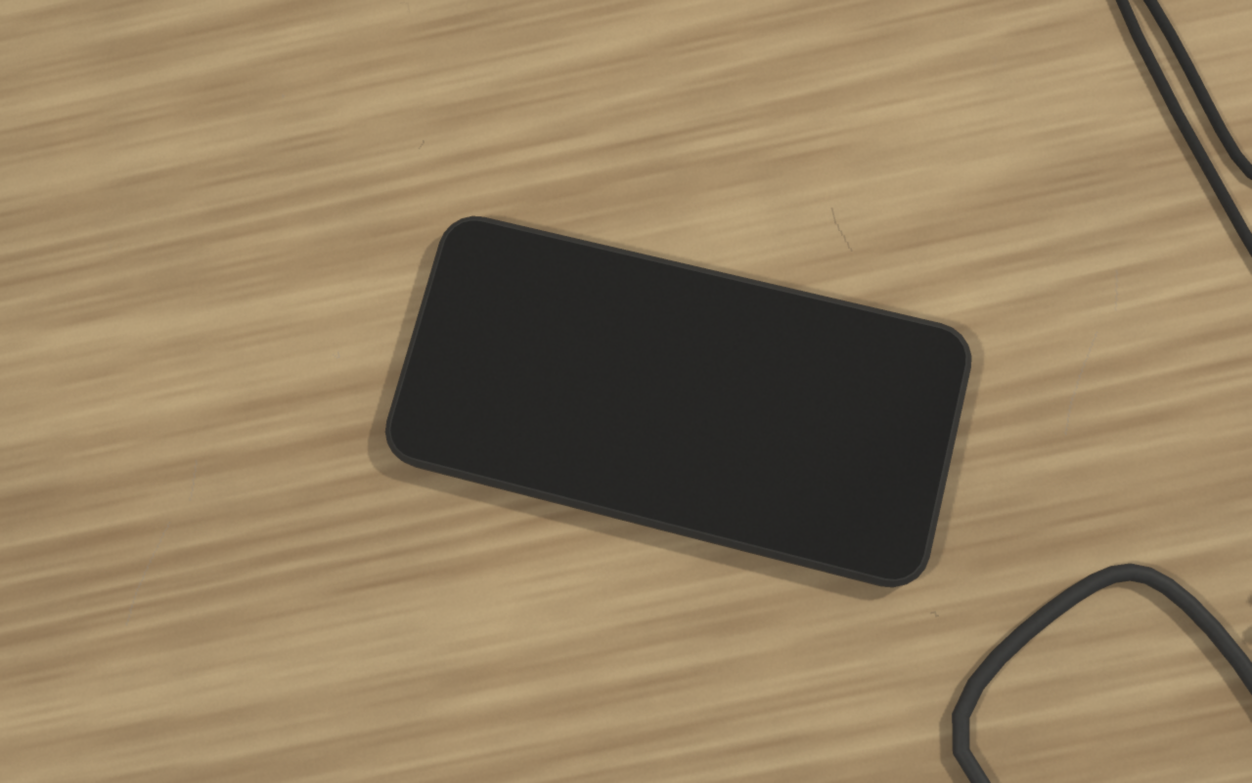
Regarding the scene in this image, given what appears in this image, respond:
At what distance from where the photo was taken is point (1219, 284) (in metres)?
0.369

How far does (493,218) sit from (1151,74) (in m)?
0.199

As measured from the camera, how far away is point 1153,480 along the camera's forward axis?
1.179ft

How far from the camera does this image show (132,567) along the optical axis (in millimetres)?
373

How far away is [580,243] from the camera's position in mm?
375

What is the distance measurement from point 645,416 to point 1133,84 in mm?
175

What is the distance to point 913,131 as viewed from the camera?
383 mm

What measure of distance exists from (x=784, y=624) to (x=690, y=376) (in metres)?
0.074

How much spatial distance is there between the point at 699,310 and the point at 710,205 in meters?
0.035

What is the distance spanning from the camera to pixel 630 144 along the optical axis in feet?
1.273

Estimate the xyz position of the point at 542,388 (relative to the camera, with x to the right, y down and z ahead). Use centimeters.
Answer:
(-2.4, -0.1, 36.7)

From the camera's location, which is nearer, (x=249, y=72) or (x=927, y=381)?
(x=927, y=381)

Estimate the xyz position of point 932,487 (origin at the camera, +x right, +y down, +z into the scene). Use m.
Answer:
(0.084, 0.026, 0.355)

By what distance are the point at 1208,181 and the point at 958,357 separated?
0.093m

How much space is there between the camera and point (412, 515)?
371mm

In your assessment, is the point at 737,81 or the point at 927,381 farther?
the point at 737,81

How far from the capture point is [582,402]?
36.5cm

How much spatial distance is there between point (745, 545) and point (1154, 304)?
0.136 metres

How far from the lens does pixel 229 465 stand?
37.7 cm

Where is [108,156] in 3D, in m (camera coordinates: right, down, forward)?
(-0.160, -0.072, 0.398)
